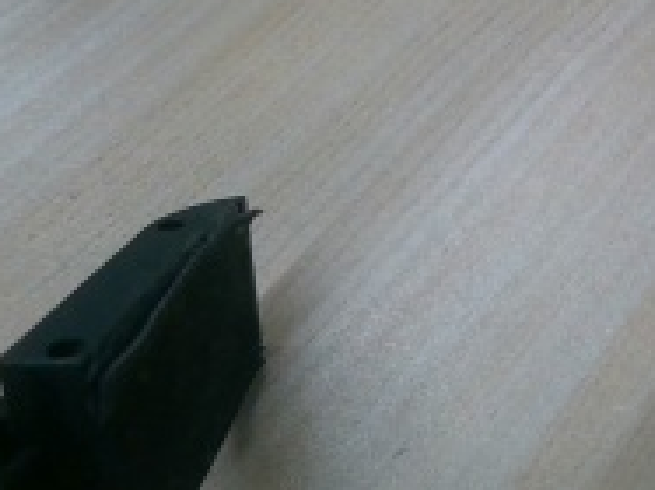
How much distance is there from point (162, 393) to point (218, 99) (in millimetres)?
69

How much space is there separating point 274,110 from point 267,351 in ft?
0.133

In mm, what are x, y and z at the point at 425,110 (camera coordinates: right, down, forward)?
(16, -22, 123)

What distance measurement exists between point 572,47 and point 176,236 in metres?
0.077

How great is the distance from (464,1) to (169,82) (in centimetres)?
5.2

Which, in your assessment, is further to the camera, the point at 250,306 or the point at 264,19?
the point at 264,19

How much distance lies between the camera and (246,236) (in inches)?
3.57

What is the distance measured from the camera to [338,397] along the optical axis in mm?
105

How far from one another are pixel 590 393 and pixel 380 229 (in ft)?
0.127

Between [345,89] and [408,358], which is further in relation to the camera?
[345,89]

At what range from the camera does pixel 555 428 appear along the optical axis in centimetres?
9.8

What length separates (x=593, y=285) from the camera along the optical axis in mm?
105

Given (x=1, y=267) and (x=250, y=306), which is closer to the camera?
(x=250, y=306)

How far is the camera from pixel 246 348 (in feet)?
0.337

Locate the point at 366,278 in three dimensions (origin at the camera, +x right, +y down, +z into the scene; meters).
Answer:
(0.006, 0.005, 0.112)

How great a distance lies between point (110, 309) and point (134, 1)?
90 millimetres

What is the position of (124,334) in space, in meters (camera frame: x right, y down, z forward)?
(-0.016, 0.007, 0.068)

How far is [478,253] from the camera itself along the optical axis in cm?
11.0

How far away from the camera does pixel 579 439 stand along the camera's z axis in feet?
0.317

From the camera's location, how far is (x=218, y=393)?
0.087 metres

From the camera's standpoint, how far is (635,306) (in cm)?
10.2
